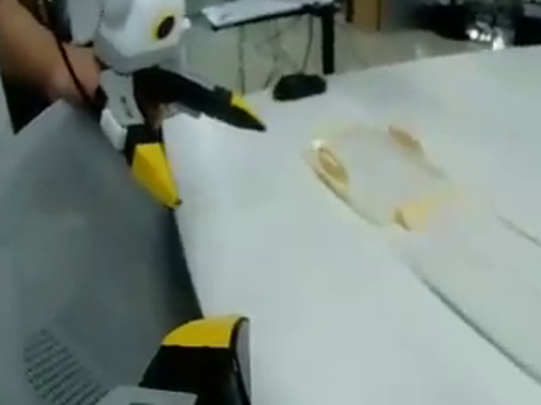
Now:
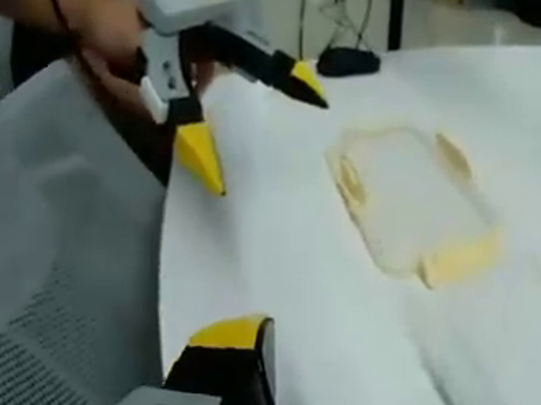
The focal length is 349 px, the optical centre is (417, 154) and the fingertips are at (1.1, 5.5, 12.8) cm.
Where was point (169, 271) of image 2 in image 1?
[194, 251]
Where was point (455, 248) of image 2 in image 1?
[423, 203]
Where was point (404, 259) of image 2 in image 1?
[385, 215]
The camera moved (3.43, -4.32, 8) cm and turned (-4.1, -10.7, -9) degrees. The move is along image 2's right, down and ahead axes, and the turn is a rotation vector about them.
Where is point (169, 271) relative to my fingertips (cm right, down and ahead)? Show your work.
Match in image 1: (194, 251)
Lens distortion: too large to triangulate
Depth ~ 20.2 cm
Right of the camera ~ -18.6 cm
Down from the camera ~ 8.8 cm
Offset = (right, down, depth) - fingertips = (-18.6, 8.8, 20.2) - (1.1, 5.5, 12.8) = (-19.7, 3.3, 7.4) cm
Would closing now pinch that exact spot? no
